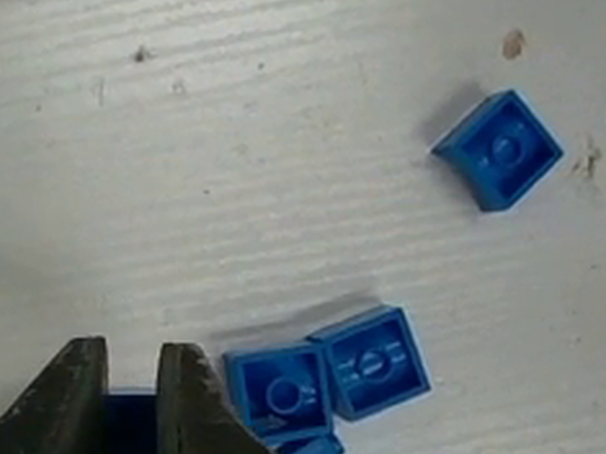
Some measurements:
(1) If this photo were rotated 90 degrees clockwise, would the small blue brick at pixel (277, 388) be below or above the small blue lego at pixel (501, 148)?
Solution: above
(2) In Hebrew reading order, which of the small blue lego at pixel (501, 148) or the small blue brick at pixel (277, 388) would be read last?
Solution: the small blue brick
